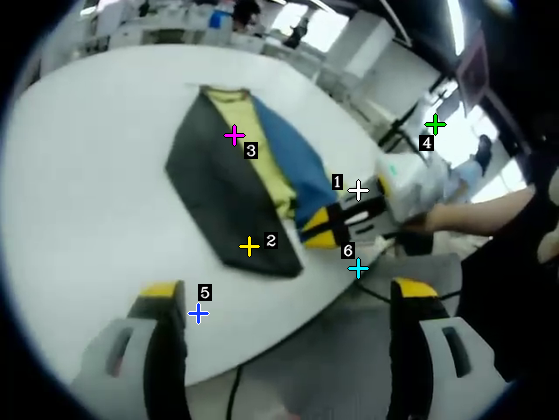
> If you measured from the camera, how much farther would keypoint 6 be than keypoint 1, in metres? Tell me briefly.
by 0.044 m
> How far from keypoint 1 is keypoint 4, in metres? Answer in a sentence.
I'd say 3.880 m.
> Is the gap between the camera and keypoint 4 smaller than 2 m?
no
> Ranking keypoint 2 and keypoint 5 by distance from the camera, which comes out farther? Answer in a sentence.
The more distant is keypoint 2.
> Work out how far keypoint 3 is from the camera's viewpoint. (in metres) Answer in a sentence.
I'd estimate 0.280 m.
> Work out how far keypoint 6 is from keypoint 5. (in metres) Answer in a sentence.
The distance is about 0.252 m.
